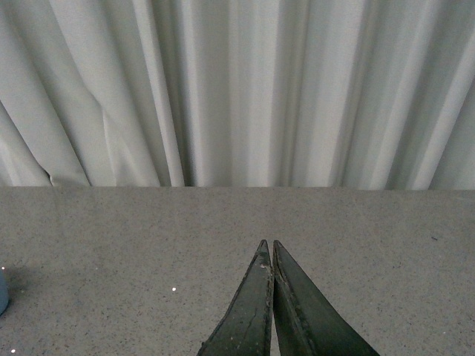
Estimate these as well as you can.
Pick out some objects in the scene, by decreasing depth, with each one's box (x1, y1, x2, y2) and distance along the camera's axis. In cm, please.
- white curtain: [0, 0, 475, 189], 59.3 cm
- blue cup: [0, 270, 8, 314], 38.5 cm

